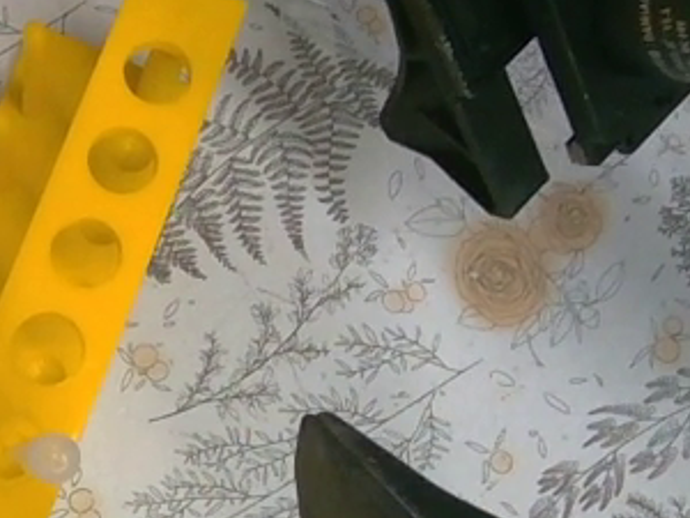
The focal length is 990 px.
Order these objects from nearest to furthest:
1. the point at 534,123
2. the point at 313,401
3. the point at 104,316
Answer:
1. the point at 104,316
2. the point at 313,401
3. the point at 534,123

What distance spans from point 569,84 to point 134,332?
180 millimetres

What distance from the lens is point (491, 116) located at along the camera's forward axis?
321 mm

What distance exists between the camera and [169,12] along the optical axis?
1.050ft

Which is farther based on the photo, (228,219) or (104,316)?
(228,219)

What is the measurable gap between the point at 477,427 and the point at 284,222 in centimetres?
11.4

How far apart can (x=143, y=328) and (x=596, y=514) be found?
0.651ft

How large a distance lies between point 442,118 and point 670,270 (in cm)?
16.0

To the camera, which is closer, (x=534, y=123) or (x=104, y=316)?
(x=104, y=316)

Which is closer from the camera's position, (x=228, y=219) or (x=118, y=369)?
(x=118, y=369)

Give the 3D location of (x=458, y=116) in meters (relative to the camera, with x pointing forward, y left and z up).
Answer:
(0.316, -0.032, 0.043)

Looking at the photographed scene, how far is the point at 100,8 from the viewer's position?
40.9 centimetres

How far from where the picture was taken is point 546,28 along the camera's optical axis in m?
0.302

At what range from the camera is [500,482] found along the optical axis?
41.8 cm

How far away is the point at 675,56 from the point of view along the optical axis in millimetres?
292

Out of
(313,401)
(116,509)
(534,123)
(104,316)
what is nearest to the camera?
(104,316)

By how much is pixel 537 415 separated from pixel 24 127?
238mm

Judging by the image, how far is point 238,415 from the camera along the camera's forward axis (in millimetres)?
390

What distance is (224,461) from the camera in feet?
1.260

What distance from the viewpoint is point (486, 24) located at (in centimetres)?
30.4

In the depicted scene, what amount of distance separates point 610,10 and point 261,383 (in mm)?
185

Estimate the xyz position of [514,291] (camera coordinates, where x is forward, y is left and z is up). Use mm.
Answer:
(439, -67, -14)

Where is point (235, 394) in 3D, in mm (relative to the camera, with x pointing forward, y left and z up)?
(391, 44, -54)
